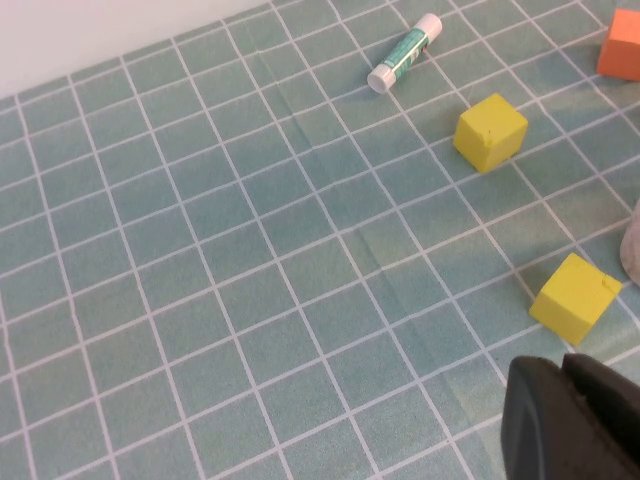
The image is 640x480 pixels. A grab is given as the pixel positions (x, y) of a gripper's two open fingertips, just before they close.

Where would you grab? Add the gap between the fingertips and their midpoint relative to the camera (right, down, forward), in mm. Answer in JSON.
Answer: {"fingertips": [[529, 280], [610, 334]], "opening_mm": 58, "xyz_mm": [160, 39, 395]}

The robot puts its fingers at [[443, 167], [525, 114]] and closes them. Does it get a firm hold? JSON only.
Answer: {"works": true}

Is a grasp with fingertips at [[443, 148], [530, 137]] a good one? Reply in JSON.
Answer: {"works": true}

